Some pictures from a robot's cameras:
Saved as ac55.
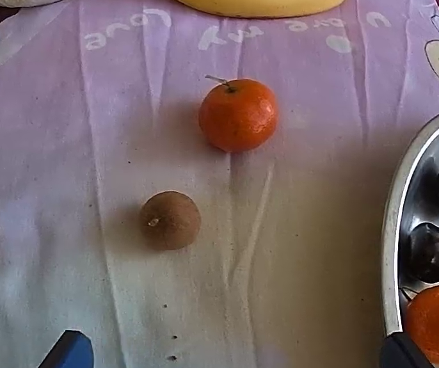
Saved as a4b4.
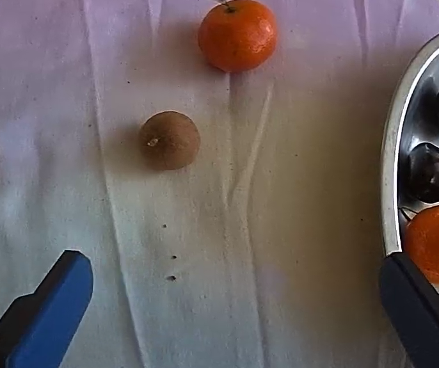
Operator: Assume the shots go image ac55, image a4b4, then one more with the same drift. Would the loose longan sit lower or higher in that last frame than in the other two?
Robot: higher
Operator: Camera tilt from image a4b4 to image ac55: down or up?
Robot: up
